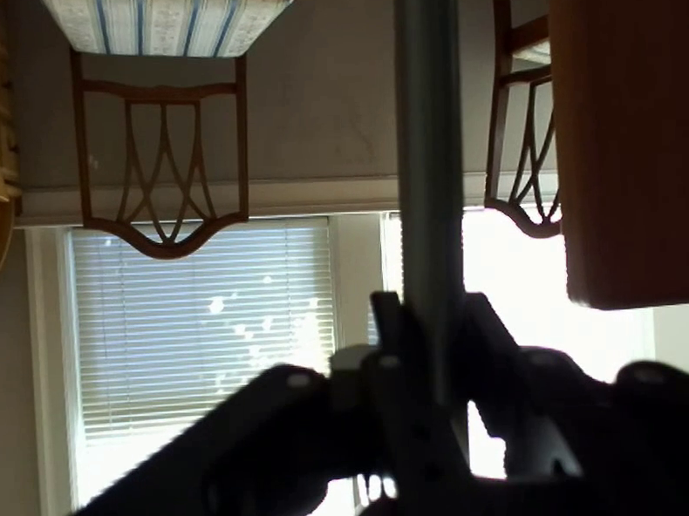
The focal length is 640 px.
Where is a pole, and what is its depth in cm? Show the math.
Pixel: (423, 289)
Opposite edges: (398, 170), (462, 168)
Size in pixels = √((462 − 398)² + (170 − 168)²) = 64 px
Physical size ≈ 1.5 cm
Depth = focal length × physical size ÷ size in pixels = 640 × 1.5 ÷ 64 = 15.0 cm
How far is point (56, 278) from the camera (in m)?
1.628
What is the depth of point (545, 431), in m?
0.104
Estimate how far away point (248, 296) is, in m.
1.710
